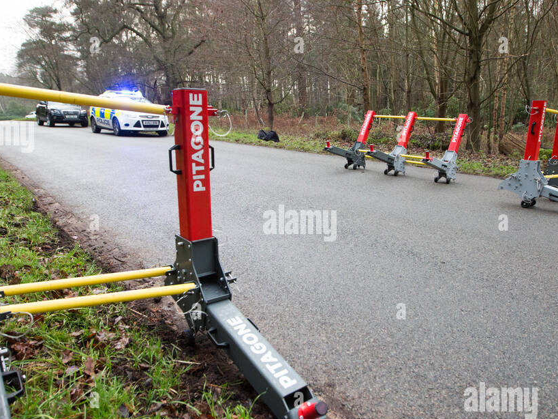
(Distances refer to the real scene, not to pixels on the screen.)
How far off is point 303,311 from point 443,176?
6631 millimetres

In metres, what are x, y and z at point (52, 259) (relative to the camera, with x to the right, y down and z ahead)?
(-2.19, 0.50, 4.27)

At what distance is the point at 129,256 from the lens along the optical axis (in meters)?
4.58

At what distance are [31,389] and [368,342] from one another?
2.08 m

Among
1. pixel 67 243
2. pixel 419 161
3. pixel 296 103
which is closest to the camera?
pixel 67 243

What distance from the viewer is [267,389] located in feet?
7.11

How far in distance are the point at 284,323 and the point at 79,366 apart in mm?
1426

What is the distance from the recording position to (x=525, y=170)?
276 inches

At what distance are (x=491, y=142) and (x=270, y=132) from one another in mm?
8078

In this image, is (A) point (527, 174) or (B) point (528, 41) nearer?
(A) point (527, 174)

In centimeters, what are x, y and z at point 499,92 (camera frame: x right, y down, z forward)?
(890, -464, 1757)

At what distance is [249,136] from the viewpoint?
19.0 meters

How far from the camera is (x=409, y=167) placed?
36.8 ft

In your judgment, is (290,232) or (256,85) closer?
(290,232)

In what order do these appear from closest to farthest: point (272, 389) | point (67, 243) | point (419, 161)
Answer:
point (272, 389) → point (67, 243) → point (419, 161)

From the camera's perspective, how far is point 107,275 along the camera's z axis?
2.73 metres

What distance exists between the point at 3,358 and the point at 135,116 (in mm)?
16957

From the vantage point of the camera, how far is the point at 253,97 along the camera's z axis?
948 inches

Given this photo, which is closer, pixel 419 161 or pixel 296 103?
pixel 419 161

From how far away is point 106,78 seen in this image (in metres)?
34.5

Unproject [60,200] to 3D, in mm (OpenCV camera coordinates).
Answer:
(-3391, -103, 6994)

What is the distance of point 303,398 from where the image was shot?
6.86 feet

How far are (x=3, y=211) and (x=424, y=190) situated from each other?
22.3 feet
